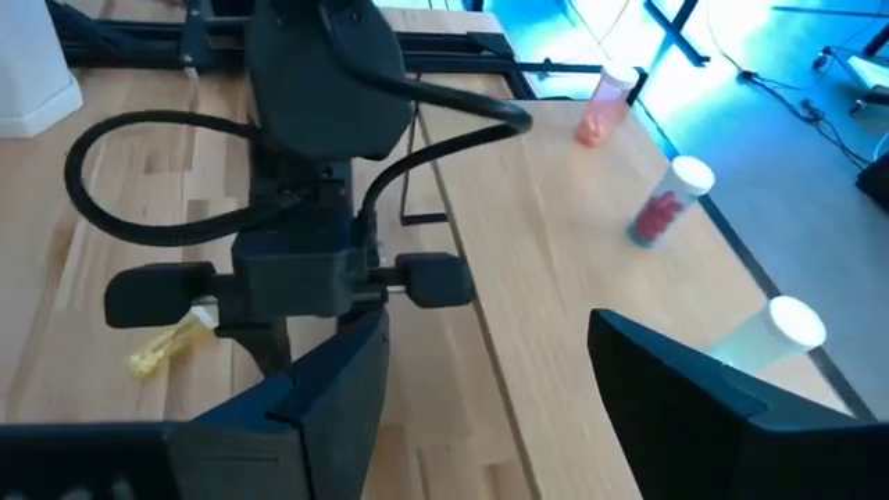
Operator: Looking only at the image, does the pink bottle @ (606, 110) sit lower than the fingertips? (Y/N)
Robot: N
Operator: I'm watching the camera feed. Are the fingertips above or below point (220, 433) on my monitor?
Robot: above
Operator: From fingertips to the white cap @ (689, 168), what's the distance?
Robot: 216 mm
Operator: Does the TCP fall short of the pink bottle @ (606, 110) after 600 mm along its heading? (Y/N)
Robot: N
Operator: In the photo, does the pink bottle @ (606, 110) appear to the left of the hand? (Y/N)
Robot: N
